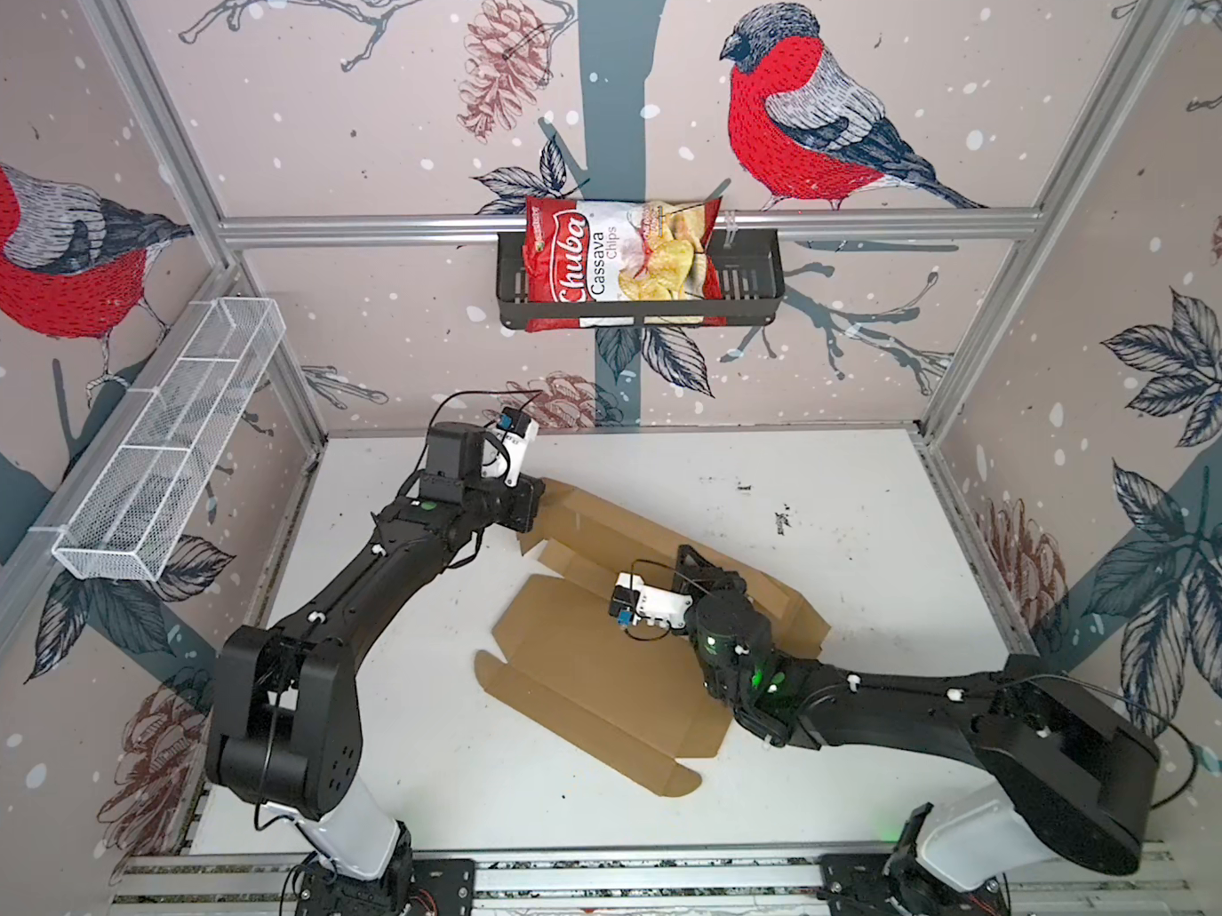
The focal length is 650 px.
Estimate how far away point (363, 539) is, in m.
1.082
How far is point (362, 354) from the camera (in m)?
1.146
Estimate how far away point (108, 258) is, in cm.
76.7
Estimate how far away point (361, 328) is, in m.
1.095
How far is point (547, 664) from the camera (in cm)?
93.2
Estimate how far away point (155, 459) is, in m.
0.773
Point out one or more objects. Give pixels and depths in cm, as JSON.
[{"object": "white wire mesh basket", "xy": [133, 523], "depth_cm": 71.0}]
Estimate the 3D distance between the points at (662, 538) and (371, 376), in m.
0.662
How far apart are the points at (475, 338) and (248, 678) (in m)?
0.772
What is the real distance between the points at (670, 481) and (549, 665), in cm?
39.9
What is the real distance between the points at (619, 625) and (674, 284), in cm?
47.1
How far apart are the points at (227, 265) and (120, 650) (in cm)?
56.1
